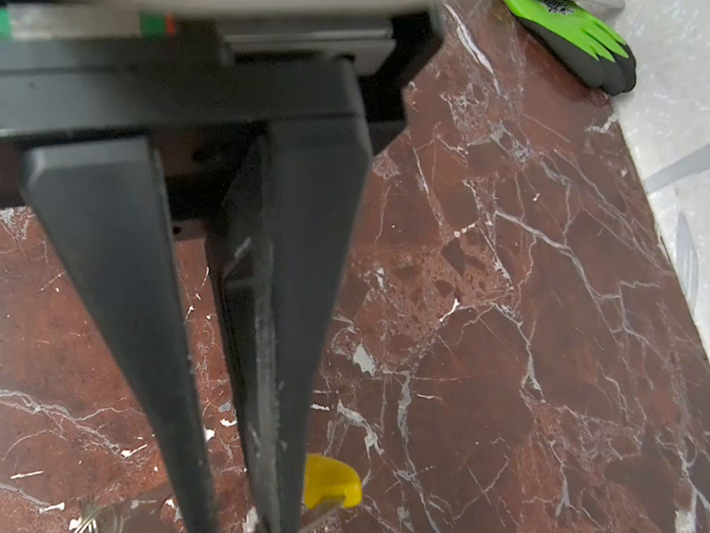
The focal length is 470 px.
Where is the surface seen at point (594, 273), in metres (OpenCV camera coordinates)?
(0.211, 0.010, 0.499)

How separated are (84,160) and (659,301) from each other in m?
0.563

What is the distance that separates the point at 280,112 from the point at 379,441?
275mm

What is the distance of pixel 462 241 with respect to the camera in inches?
17.10

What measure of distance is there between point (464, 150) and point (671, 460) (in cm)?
30.0

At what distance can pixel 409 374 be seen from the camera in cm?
35.2

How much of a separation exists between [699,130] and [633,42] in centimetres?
13.7

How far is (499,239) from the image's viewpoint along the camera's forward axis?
0.456 m

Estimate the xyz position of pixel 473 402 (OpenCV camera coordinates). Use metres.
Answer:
(0.083, 0.096, 0.370)

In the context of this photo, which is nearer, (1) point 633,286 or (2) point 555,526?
(2) point 555,526

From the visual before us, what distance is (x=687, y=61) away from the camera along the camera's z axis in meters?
0.621

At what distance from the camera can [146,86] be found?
0.072 metres

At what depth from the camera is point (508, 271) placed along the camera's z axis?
446 mm

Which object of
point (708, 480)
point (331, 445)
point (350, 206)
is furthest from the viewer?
point (708, 480)

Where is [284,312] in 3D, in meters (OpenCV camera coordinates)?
(-0.013, 0.008, 0.084)

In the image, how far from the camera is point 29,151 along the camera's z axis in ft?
0.211

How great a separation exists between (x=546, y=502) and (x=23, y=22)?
403 millimetres

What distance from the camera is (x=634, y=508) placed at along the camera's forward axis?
40.5 cm

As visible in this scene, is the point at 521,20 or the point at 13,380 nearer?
the point at 13,380

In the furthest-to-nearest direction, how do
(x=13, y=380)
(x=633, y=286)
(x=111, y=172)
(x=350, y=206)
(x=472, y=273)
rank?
(x=633, y=286) → (x=472, y=273) → (x=13, y=380) → (x=350, y=206) → (x=111, y=172)

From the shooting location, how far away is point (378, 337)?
13.87 inches

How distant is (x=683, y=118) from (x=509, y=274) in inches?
12.21

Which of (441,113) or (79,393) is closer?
(79,393)
